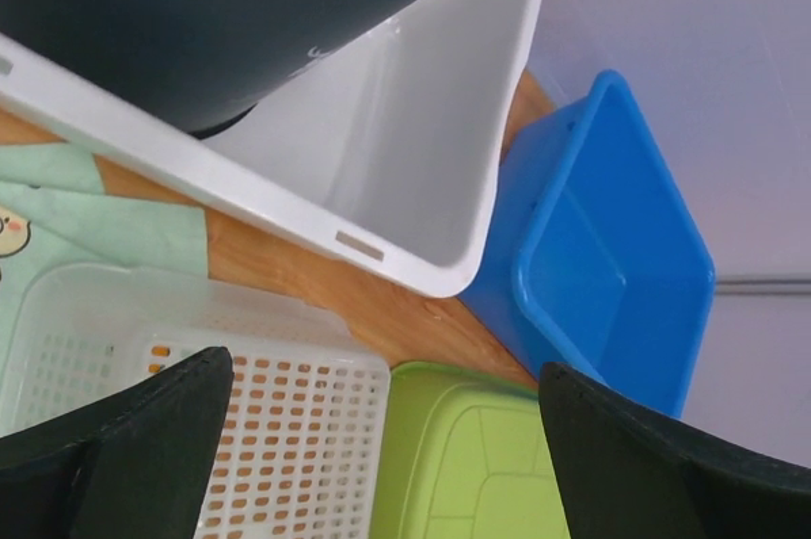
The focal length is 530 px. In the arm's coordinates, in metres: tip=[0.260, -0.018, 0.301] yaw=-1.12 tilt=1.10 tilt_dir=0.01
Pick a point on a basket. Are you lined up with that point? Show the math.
Basket: at (282, 532)
Where the gripper would land if lowered vertically: (172, 347)
Error right in the picture ≈ 0.076 m
Error up in the picture ≈ -0.119 m
Picture right, in the arm's axes = (cos(yaw), sin(yaw)) = (cos(-1.12), sin(-1.12)) = (0.436, -0.900)
Picture up, in the arm's axes = (-sin(yaw), cos(yaw)) = (0.900, 0.436)
Move = error right × picture right + error up × picture up = 0.076 × (0.436, -0.900) + (-0.119) × (0.900, 0.436) = (-0.074, -0.120) m
Target = tip + move = (0.260, -0.018) + (-0.074, -0.120) = (0.186, -0.138) m
Length of the move = √((-0.074)² + (-0.120)²) = 0.141 m
Lined up (within 0.02 m)? 0.141 ≥ 0.02, so no
